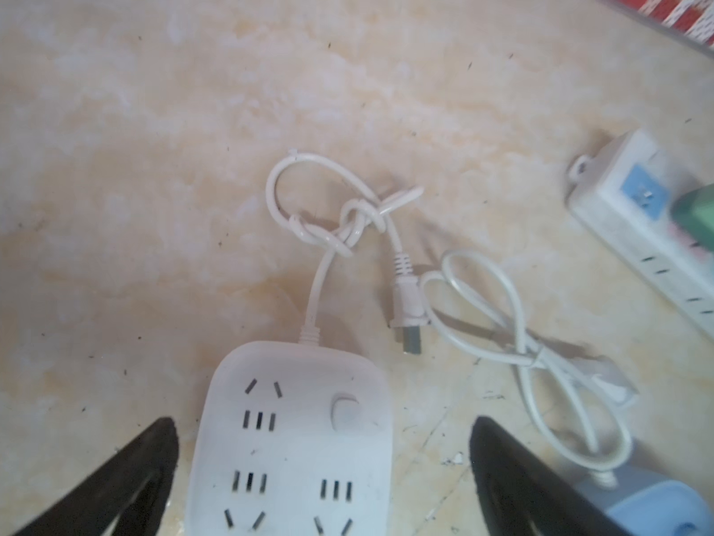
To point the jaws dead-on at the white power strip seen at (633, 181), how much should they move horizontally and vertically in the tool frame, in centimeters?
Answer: The gripper should go 23.5 cm right and 3.8 cm up.
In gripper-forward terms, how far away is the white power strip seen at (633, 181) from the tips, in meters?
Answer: Roughly 0.166 m ahead of the tips.
